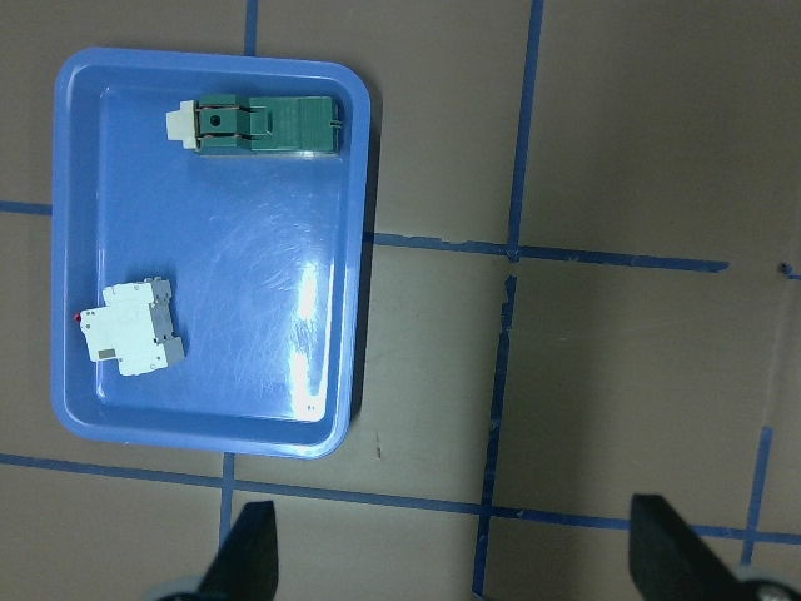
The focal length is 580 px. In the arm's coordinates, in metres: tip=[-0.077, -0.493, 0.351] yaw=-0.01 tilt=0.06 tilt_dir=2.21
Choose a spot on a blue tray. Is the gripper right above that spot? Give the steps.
Blue tray: pixel (254, 237)
Where the gripper would land: (435, 340)
Error right in the picture ≈ -0.158 m
Error up in the picture ≈ 0.094 m
Picture right, in the arm's axes = (cos(yaw), sin(yaw)) = (cos(-0.01), sin(-0.01)) = (1.000, -0.010)
Picture up, in the arm's axes = (-sin(yaw), cos(yaw)) = (0.010, 1.000)
Move = error right × picture right + error up × picture up = -0.158 × (1.000, -0.010) + 0.094 × (0.010, 1.000) = (-0.157, 0.096) m
New position = tip + move = (-0.077, -0.493) + (-0.157, 0.096) = (-0.234, -0.397) m
Length of the move = √((-0.157)² + 0.096²) = 0.184 m
Lined up (within 0.02 m)? 0.184 ≥ 0.02, so no
